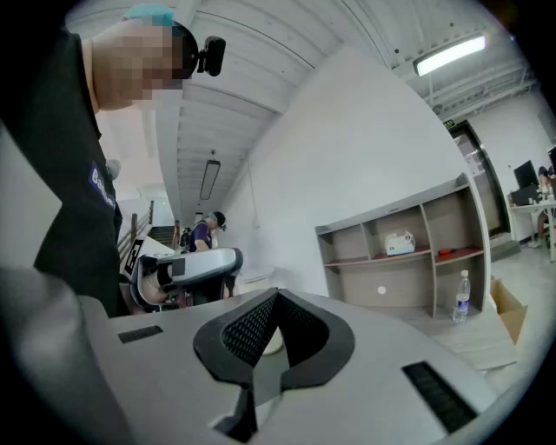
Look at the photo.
1. Which is closer to the camera if you compare the surface at column 333, row 253 and the surface at column 241, row 232?
The surface at column 333, row 253.
2. Which is closer to the camera if you compare the surface at column 306, row 135 and the surface at column 388, row 161?
The surface at column 388, row 161.
3. Which is closer to the camera if you compare the surface at column 274, row 281 and the surface at column 168, row 197?
The surface at column 274, row 281.
4. Distance between the surface at column 388, row 161 and the surface at column 274, row 101 please
Roughly 53.8 in.
